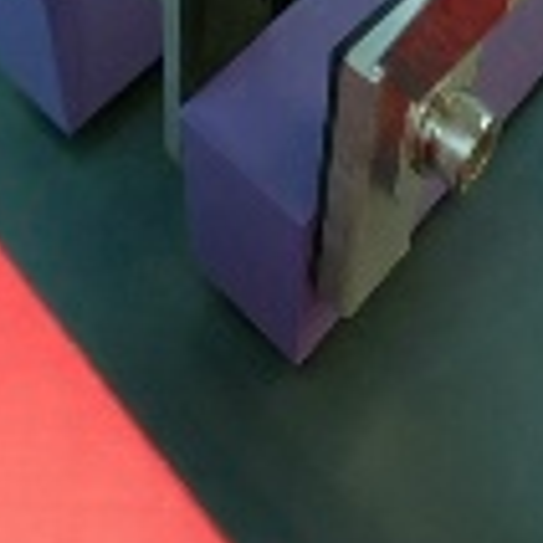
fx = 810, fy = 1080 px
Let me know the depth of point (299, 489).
0.145 m
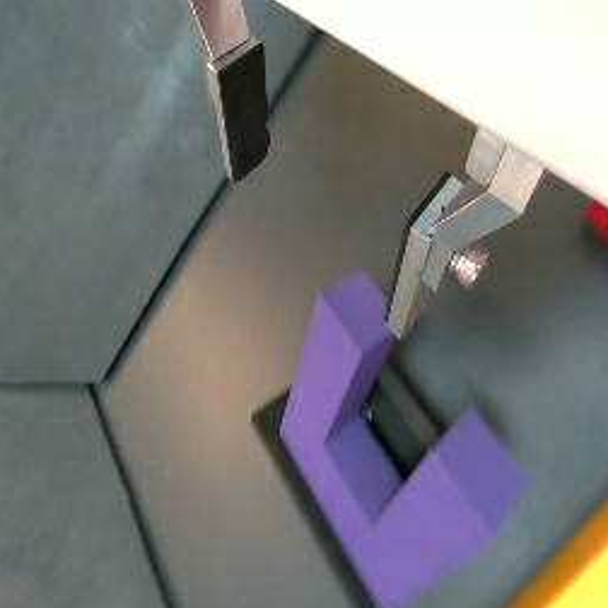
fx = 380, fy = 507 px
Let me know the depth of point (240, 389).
0.300 m
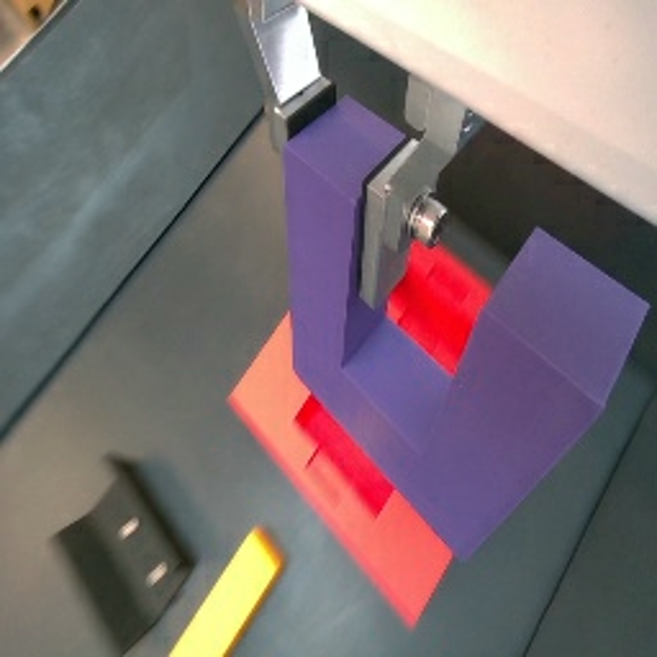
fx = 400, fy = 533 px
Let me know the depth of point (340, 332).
0.152 m
